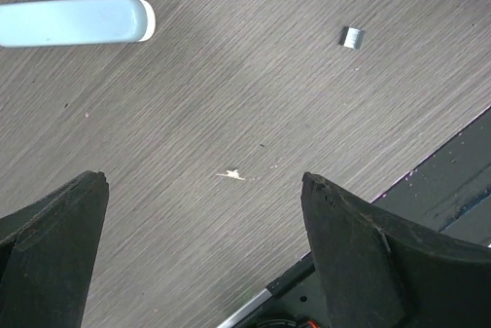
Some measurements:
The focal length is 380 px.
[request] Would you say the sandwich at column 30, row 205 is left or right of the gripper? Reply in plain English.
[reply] There isn't a sandwich in this view.
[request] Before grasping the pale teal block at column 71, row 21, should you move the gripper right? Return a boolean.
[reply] false
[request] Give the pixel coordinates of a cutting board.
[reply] There isn't a cutting board in this view.
